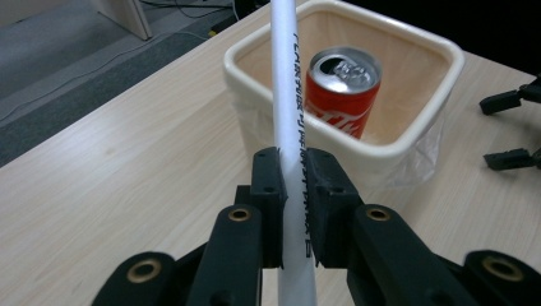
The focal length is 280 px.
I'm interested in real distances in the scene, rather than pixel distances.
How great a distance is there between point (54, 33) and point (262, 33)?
6.938ft

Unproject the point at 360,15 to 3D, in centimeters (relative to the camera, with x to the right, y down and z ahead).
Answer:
(8.8, -13.5, 27.0)

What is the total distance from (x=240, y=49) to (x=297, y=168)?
167mm

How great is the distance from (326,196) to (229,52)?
0.18 m

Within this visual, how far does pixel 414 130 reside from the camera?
17.8cm

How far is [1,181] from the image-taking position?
0.33 meters

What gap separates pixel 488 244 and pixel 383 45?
233 mm

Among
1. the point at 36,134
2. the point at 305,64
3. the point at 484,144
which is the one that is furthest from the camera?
the point at 36,134

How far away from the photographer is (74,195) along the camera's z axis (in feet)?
1.05

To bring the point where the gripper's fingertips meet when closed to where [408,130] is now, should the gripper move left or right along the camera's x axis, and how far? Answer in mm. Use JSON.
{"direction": "right", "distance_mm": 80}

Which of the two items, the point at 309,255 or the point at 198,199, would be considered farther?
the point at 198,199

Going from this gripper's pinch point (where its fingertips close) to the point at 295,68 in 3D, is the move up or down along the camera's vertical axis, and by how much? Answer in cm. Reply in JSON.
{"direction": "up", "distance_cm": 4.0}

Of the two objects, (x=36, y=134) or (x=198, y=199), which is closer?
(x=198, y=199)

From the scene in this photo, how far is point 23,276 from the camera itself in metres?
0.27

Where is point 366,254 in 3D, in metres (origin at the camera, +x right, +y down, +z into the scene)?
(0.022, 0.023, 0.062)

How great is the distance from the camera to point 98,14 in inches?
73.22

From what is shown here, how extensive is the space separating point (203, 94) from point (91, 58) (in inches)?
61.44

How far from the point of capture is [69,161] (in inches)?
13.70

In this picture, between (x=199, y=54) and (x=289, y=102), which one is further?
(x=199, y=54)

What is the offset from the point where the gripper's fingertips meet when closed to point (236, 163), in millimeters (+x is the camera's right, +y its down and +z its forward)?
(-51, 6, 230)

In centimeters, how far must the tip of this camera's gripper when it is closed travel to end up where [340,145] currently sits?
7.2

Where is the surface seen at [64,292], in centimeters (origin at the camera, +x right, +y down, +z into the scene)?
(-19.6, 13.2, 26.1)

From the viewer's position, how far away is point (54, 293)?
260 mm

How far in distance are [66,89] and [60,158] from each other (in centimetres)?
136.8

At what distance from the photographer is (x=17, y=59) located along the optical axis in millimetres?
1576

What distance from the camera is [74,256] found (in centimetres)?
28.0

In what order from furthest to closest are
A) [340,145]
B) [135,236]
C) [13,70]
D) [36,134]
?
1. [13,70]
2. [36,134]
3. [135,236]
4. [340,145]
